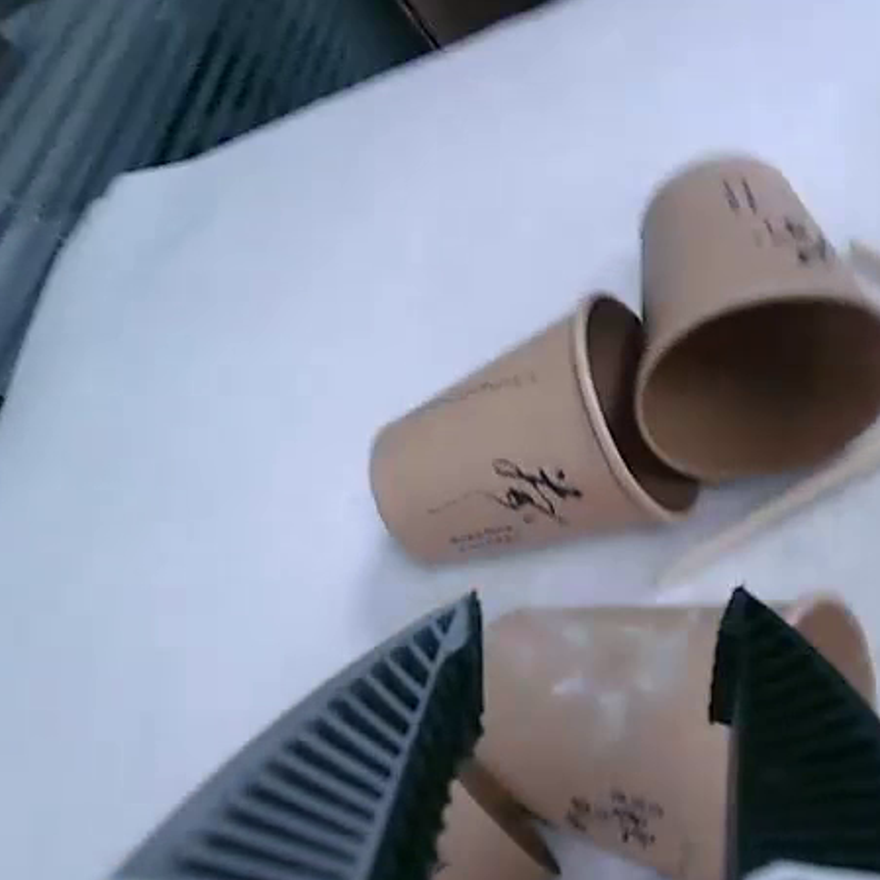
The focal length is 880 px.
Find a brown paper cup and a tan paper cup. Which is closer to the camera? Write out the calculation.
Brown paper cup: at (773, 361), depth ≈ 27.9 cm
Tan paper cup: at (528, 453), depth ≈ 23.9 cm
Compare the depths: 23.9 < 27.9
Closer: tan paper cup
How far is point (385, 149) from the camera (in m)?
0.47
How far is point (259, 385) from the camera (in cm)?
41.7
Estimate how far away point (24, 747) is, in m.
0.37
